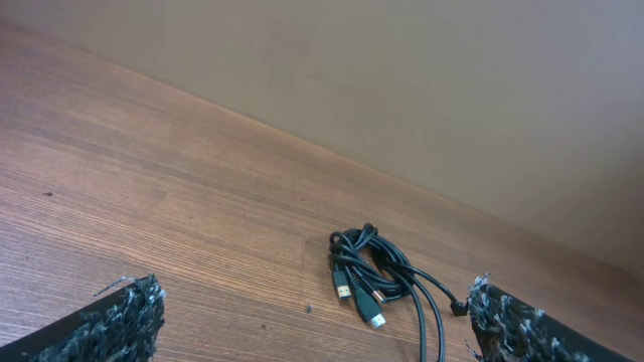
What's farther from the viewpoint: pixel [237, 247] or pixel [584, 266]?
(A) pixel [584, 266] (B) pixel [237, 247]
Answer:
A
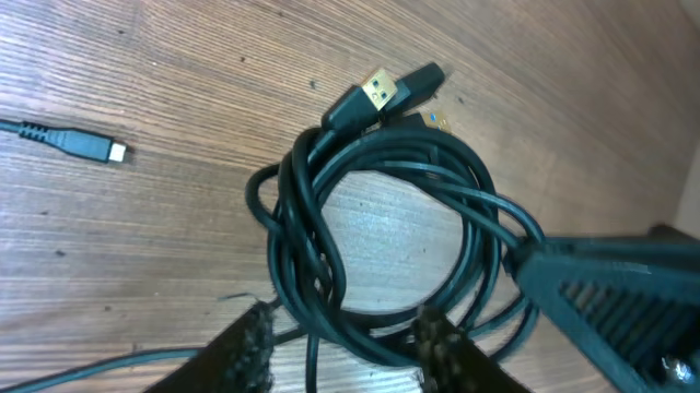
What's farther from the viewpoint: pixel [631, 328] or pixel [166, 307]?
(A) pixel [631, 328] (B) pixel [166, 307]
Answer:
B
